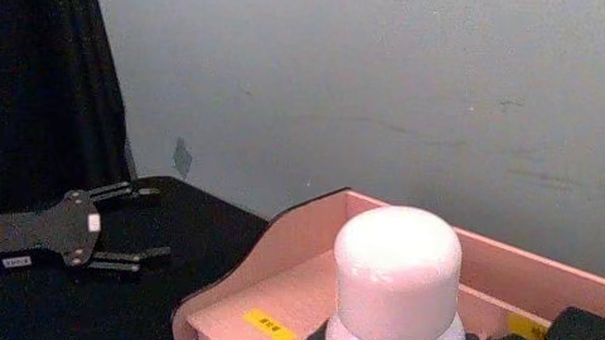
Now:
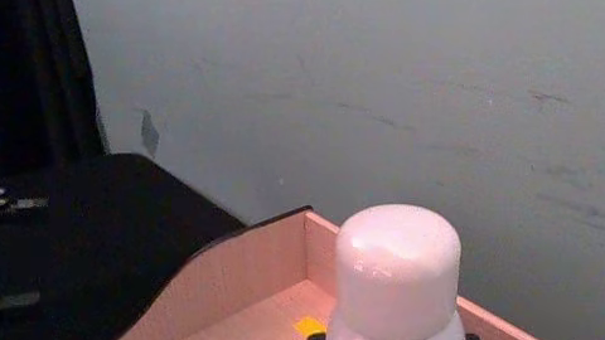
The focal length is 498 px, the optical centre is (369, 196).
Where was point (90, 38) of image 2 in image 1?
[125, 79]
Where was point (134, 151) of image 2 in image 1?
[164, 174]
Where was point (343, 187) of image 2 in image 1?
[363, 182]
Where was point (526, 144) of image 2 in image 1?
[497, 135]
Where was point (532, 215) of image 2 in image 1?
[505, 184]
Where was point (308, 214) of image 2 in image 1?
[348, 192]
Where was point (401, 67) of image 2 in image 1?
[408, 88]
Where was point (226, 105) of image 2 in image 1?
[260, 127]
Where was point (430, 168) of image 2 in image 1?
[431, 159]
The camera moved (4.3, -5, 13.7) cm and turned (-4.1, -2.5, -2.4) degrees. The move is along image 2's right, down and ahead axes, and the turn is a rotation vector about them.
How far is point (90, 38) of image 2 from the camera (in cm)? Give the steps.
Same point in image 1: (125, 79)
Lens distortion: small
Without the rotation = (125, 79) rotated by (4.1, 2.5, 2.4) degrees = (153, 34)
Parallax in x = 153 - 90 = 63 px
Pixels from centre = 153 - 369 = -216 px
Depth = (focal length * move right - pixels from centre * move ahead) / parallax = (498 * 4.3 - (-216) * 13.7) / 63 = (2141.4 - (-2959.2)) / 63 = 5100.6 / 63 = 81.0 cm
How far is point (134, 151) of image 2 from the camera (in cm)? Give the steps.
Same point in image 1: (164, 174)
Lens distortion: small
Without the rotation = (164, 174) rotated by (4.1, 2.5, 2.4) degrees = (190, 131)
Parallax in x = 190 - 134 = 56 px
Pixels from centre = 190 - 369 = -179 px
Depth = (focal length * move right - pixels from centre * move ahead) / parallax = (498 * 4.3 - (-179) * 13.7) / 56 = (2141.4 - (-2452.3)) / 56 = 4593.7 / 56 = 82.0 cm
